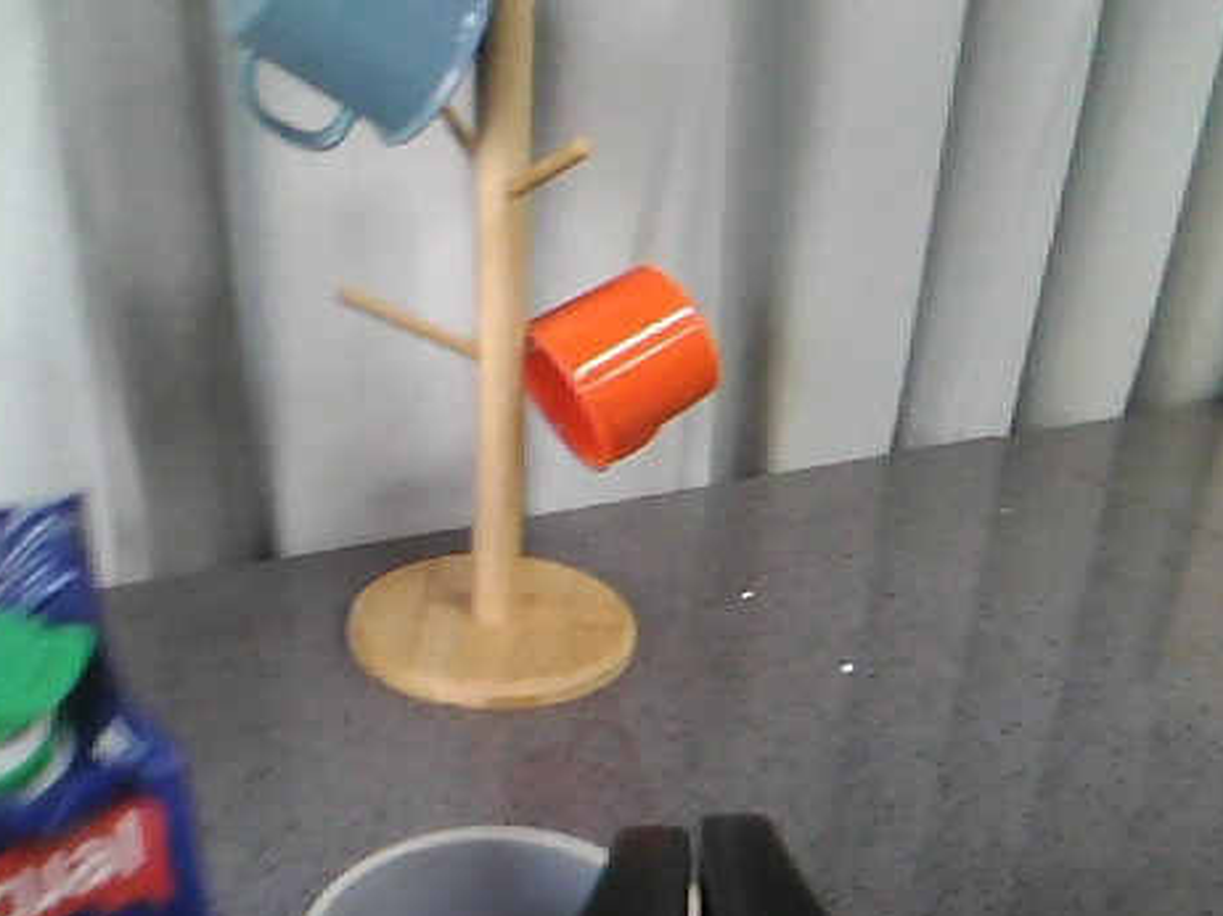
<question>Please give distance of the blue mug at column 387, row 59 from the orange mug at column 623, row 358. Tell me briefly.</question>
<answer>I get 5.7 inches.</answer>
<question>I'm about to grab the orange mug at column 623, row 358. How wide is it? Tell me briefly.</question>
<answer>Best guess: 3.1 inches.</answer>
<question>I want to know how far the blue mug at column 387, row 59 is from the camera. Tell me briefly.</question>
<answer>It's about 17.2 inches away.</answer>
